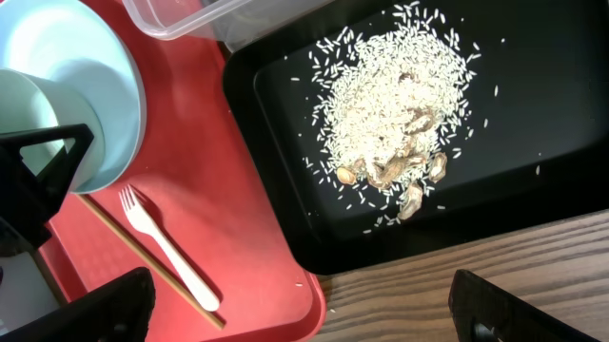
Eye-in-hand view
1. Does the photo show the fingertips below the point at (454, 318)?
No
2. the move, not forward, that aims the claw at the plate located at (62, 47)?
Left: 229 millimeters, then up: 57 millimeters
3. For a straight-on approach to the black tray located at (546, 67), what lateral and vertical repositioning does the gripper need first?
Right: 170 millimeters, then up: 48 millimeters
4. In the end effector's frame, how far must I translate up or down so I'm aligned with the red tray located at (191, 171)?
Down: 53 millimeters
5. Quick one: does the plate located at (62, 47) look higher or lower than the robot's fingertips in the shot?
Higher
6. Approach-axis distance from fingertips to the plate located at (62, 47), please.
240 millimeters
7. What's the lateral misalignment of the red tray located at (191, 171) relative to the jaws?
Left: 107 millimeters
